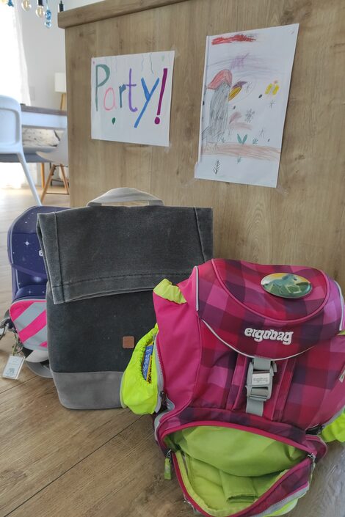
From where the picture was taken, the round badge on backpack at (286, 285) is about 81.0 centimetres away.
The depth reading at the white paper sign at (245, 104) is 101.0 centimetres.
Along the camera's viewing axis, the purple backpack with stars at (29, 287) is 110.7 centimetres out.
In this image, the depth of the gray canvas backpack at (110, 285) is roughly 94.9 centimetres.
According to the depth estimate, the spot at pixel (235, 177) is 105.7 centimetres from the camera.
